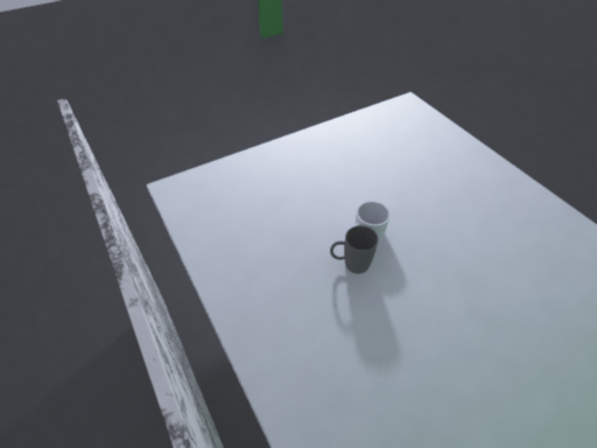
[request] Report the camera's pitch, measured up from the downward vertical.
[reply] About 41 deg.
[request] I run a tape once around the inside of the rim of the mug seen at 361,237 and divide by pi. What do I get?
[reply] About 8.1 cm.
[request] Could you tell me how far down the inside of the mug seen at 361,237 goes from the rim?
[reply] About 11.0 cm.
